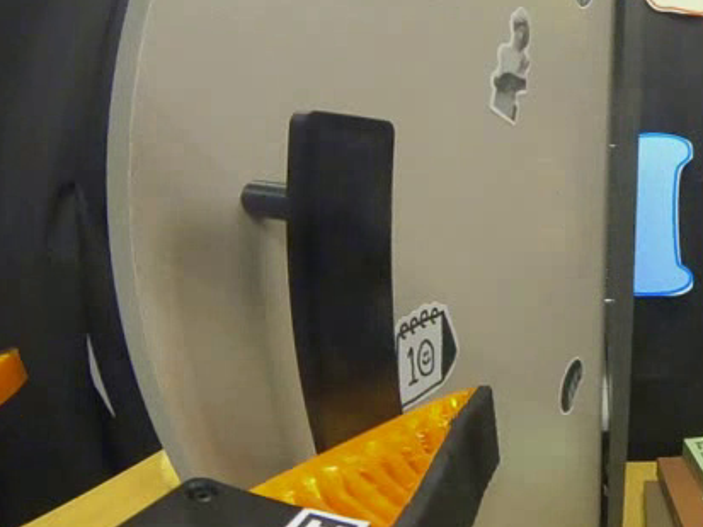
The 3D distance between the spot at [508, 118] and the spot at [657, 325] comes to 0.664 m.
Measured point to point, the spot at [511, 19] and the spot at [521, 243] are 0.128 m apart.
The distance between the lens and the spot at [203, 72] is 0.136 m.
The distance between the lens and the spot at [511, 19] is 0.229 m.
